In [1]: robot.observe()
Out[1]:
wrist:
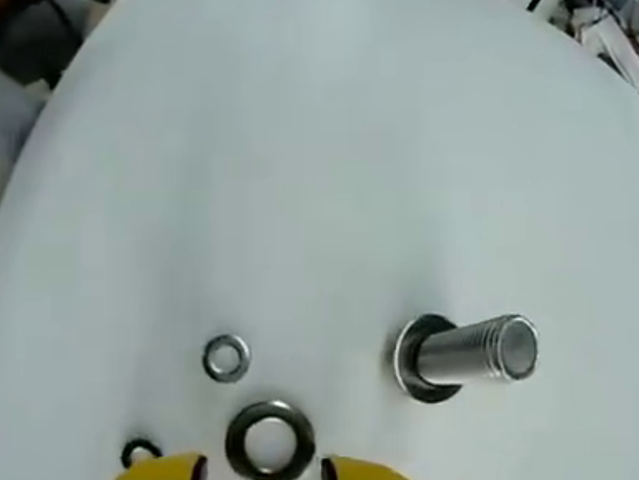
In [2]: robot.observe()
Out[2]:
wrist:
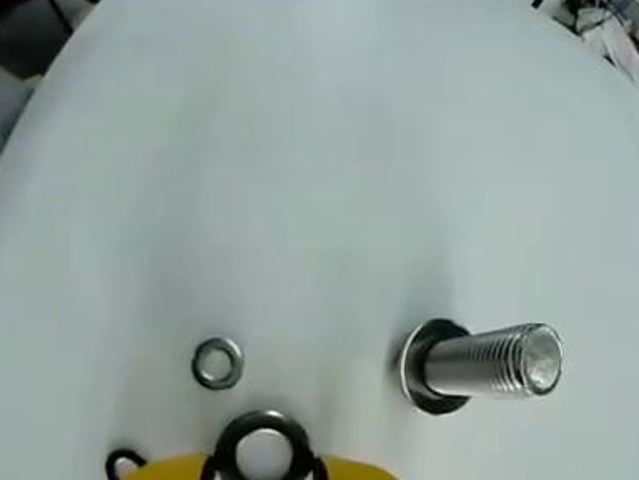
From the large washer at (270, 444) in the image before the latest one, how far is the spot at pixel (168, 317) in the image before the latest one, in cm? 6.6
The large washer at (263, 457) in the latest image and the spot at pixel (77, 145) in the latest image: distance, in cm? 16.5
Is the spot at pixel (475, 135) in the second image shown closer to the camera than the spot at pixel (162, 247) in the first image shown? no
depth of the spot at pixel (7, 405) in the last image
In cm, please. 9.2
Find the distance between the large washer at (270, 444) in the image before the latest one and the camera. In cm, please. 11.9
